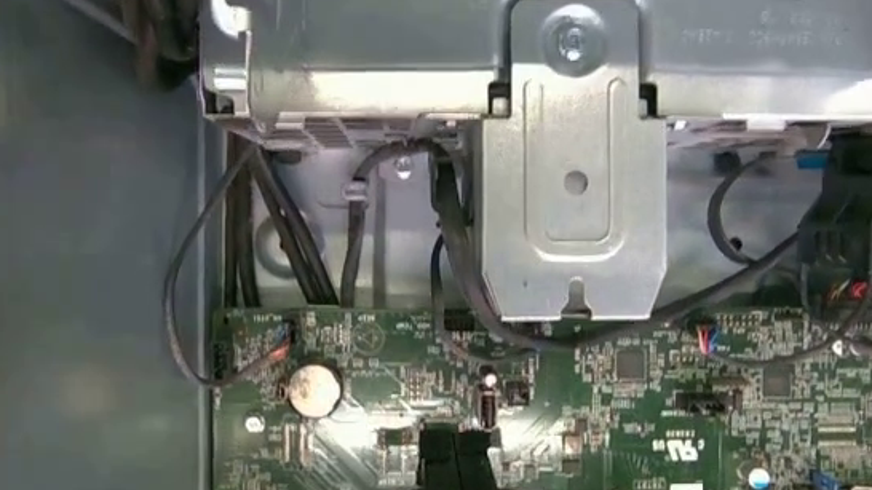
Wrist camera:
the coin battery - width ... 2.1 cm
